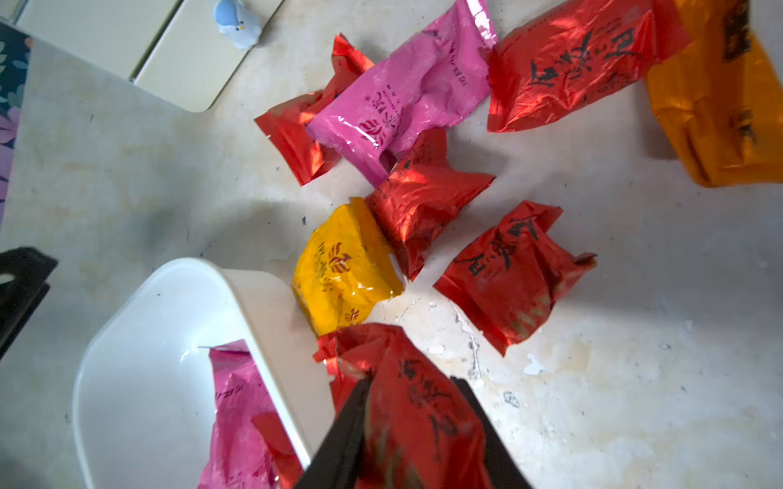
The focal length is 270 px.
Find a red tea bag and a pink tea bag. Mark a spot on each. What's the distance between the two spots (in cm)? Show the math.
Red tea bag: at (512, 274), depth ≈ 14.7 cm
Pink tea bag: at (428, 85), depth ≈ 16.1 cm
Difference in the image plane ≈ 11.0 cm
Depth difference = 16.1 − 14.7 = 1.4 cm
Distance = √(difference in the image plane² + depth difference²) = √(11.0² + 1.4²) = 11.1 cm
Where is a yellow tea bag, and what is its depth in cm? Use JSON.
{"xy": [343, 276], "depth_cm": 14.1}
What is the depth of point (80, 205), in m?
0.303
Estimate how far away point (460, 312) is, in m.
0.177
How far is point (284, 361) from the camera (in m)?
0.161
